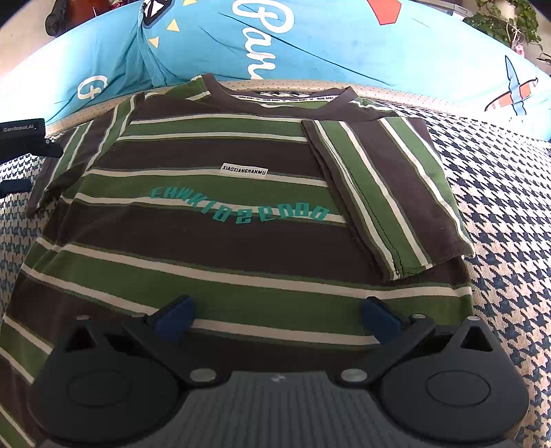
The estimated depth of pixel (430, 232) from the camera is 16.9 cm.
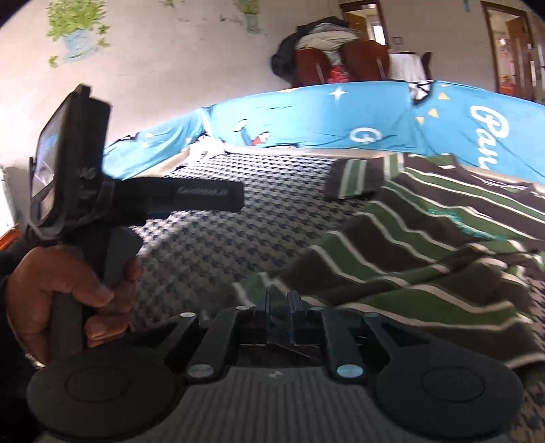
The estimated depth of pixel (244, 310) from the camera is 9.8 cm.
